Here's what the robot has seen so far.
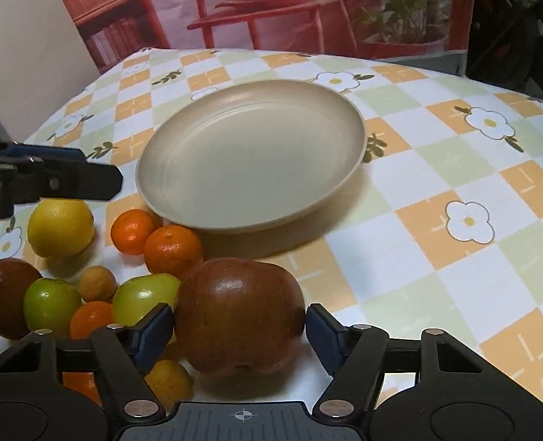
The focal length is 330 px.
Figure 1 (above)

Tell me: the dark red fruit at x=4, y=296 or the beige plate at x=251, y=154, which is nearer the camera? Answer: dark red fruit
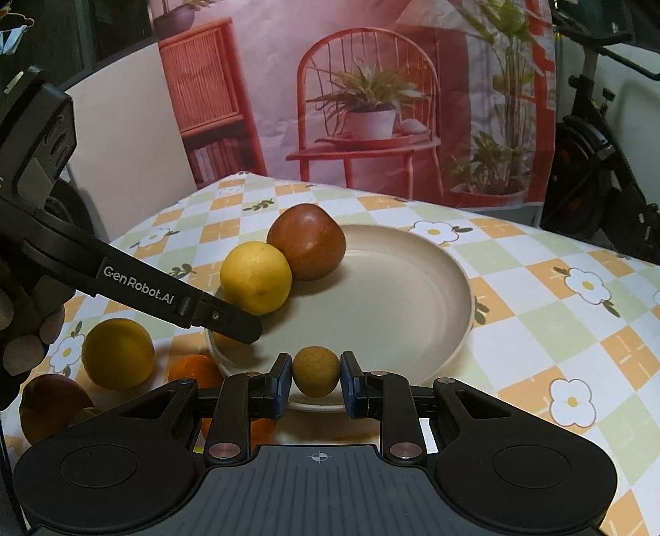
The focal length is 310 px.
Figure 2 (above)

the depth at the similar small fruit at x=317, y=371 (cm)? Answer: 13.0
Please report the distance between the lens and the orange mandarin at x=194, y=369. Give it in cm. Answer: 17.8
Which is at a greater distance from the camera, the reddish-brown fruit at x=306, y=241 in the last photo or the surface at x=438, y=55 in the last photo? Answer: surface at x=438, y=55 in the last photo
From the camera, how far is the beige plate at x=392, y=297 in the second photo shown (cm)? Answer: 23.5
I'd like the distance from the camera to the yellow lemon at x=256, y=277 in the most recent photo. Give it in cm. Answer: 21.5
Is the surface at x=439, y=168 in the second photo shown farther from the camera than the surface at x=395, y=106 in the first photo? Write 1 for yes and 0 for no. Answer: 1
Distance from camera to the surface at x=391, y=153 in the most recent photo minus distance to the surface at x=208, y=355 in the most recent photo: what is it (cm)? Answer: 59.1
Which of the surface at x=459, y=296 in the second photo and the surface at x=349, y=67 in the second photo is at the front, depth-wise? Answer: surface at x=459, y=296 in the second photo
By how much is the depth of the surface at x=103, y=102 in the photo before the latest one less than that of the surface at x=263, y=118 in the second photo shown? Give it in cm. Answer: 26.8
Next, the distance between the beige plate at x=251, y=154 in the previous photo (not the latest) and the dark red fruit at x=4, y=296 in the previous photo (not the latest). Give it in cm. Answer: 23.2
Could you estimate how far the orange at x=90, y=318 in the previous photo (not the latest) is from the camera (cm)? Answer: 17.5
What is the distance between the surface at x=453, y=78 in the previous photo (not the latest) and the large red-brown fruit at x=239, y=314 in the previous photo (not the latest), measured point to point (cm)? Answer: 38.1
